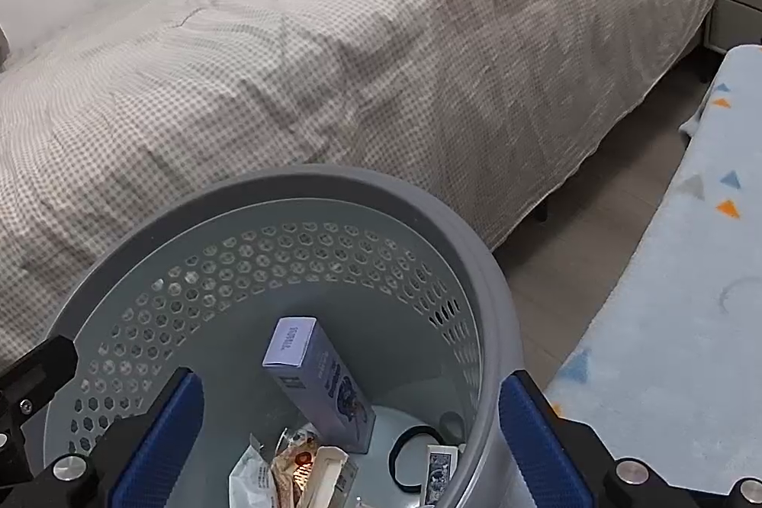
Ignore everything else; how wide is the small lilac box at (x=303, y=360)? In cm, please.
5.0 cm.
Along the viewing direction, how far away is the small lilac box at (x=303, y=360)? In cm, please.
31.4 cm.
